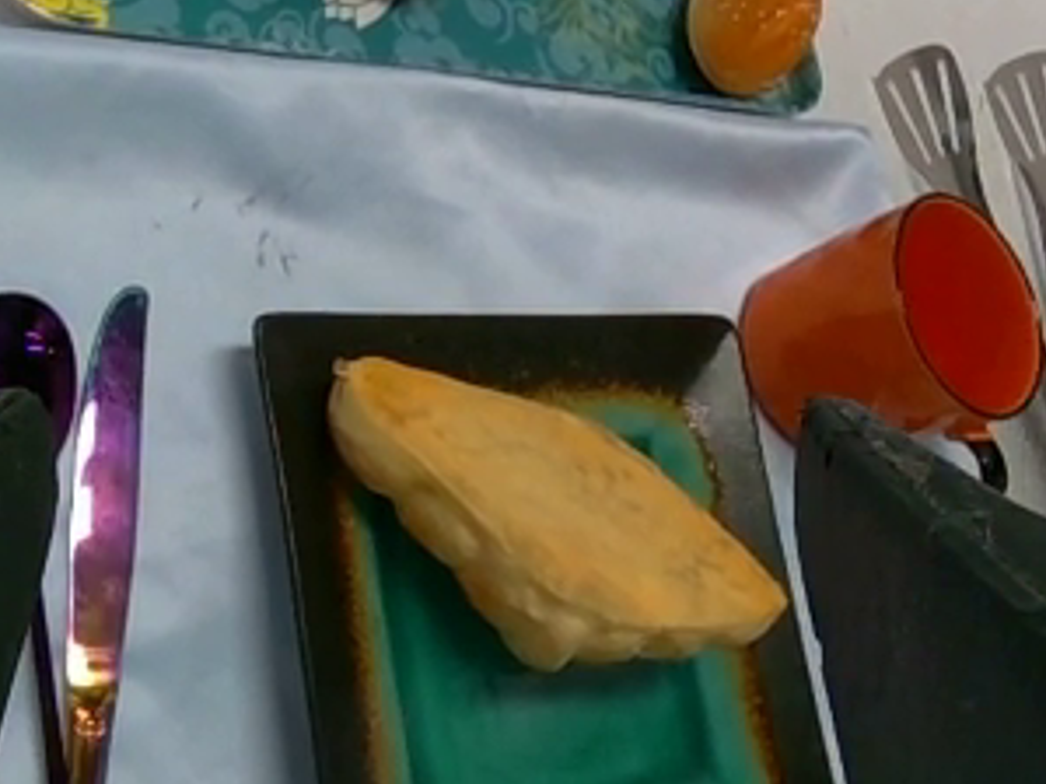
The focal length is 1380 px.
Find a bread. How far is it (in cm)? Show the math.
Location: (568, 537)
Endpoints: (372, 362), (685, 652)
Apparent size = sqrt((685 - 372)**2 + (652 - 362)**2) = 427 px
Real size ~ 12.9 cm
Depth = focal length * real size / apparent size = 1380 * 12.9 / 427 = 41.7 cm
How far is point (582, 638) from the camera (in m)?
0.398
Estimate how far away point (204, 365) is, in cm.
42.0
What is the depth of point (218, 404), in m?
0.419
